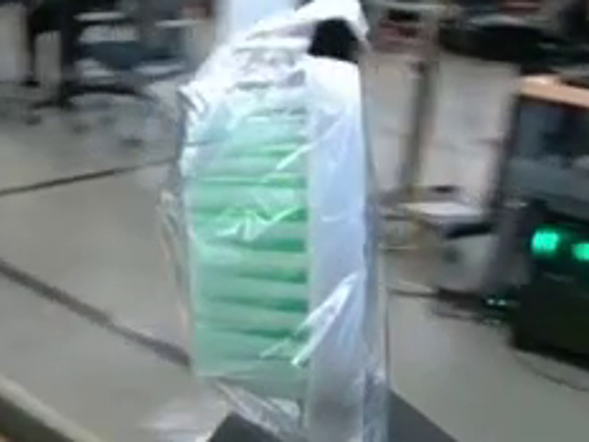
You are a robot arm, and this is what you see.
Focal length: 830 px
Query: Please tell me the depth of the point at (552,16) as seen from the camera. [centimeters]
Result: 330.6 cm
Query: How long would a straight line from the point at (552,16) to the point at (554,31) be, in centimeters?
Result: 7.4 cm
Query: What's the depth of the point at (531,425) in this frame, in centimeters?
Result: 238.7 cm
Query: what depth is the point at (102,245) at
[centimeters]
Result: 321.9 cm
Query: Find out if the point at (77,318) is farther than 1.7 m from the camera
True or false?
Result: true
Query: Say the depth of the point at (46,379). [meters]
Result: 2.229 m
